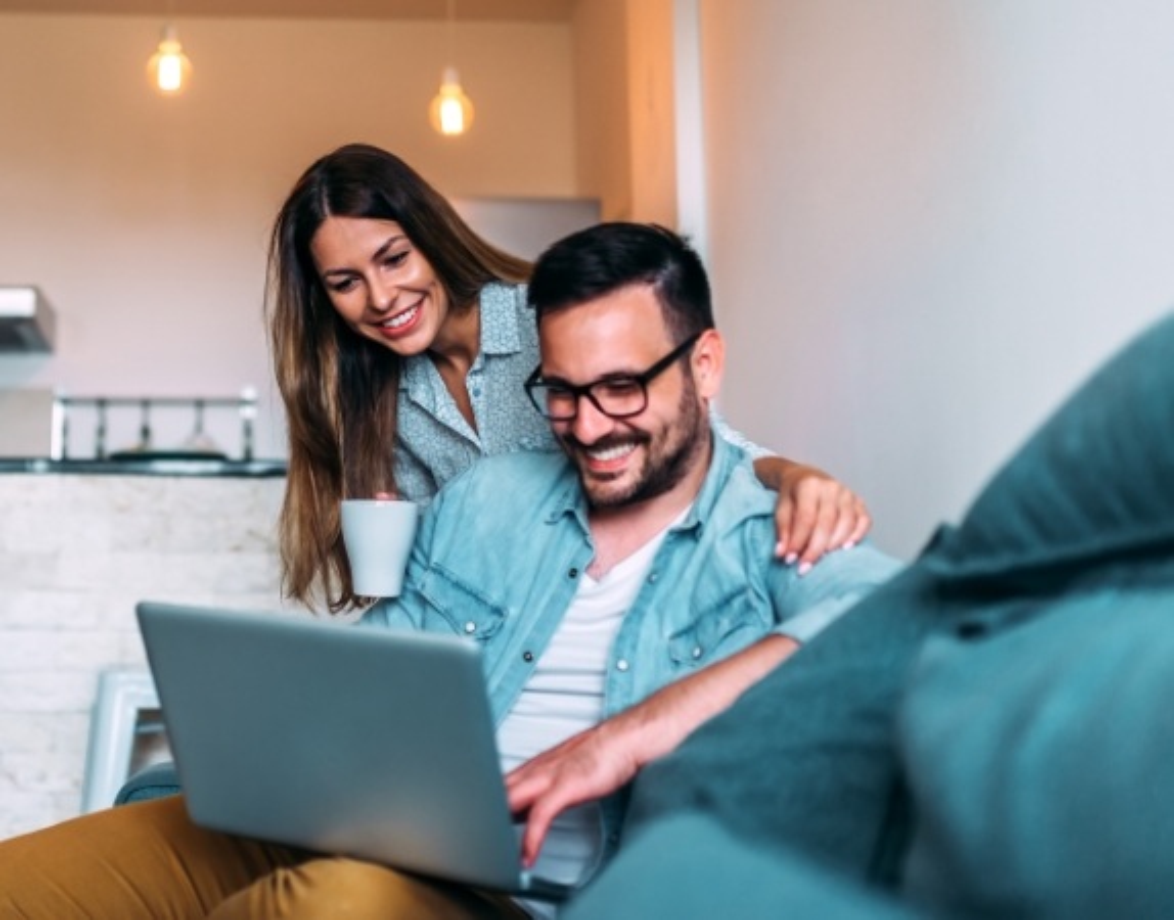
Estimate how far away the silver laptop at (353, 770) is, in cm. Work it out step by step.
Edge pixels: (138, 604), (563, 898)
Real span ≈ 36.5 cm
Span in the image = √((563 - 138)² + (898 - 604)²) = 517 px
Focal length ≈ 1570 px
Distance = focal length × real span / span in the image = 1570 × 36.5 / 517 = 110.8 cm
